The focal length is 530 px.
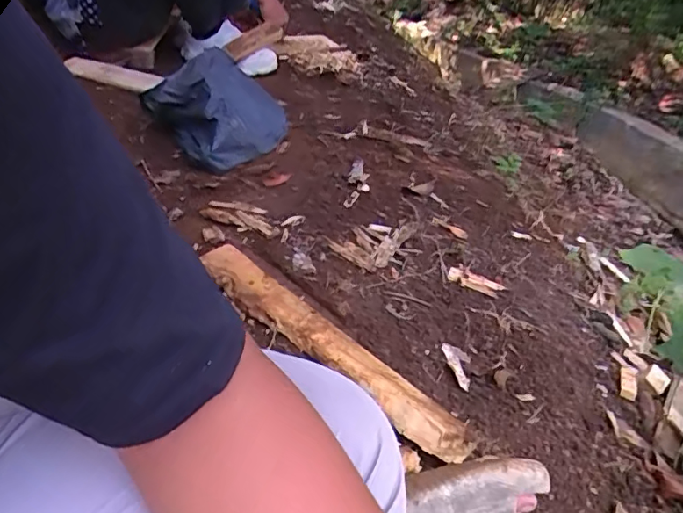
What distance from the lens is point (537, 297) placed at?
915mm

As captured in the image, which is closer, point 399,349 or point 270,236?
point 399,349

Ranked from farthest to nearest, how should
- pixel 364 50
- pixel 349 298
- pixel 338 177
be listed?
pixel 364 50 > pixel 338 177 > pixel 349 298

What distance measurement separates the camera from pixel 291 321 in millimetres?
692

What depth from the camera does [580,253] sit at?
1197mm

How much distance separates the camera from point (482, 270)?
884 millimetres

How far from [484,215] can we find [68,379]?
0.95 metres

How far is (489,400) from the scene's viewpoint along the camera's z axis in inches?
26.71

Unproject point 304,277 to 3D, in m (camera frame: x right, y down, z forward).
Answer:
(-0.055, 0.030, 0.780)

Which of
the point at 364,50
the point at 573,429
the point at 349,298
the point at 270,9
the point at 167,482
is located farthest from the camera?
the point at 364,50

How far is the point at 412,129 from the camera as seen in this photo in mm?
1355

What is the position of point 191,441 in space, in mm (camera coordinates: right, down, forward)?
(-78, 97, 277)

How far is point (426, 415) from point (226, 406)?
35.1 centimetres

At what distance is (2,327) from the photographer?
0.23 m

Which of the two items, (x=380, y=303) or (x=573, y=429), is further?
(x=380, y=303)

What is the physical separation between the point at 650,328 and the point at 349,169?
837 millimetres

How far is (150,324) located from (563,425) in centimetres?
57.3

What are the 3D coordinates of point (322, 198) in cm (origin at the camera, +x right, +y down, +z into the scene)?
(-3.5, -10.7, 97.2)

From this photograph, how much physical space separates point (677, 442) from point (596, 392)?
0.409 ft

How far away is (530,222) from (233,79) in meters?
0.75

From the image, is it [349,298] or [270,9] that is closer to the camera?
[349,298]

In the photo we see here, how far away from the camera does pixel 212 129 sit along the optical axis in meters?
1.00

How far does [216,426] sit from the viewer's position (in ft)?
0.91
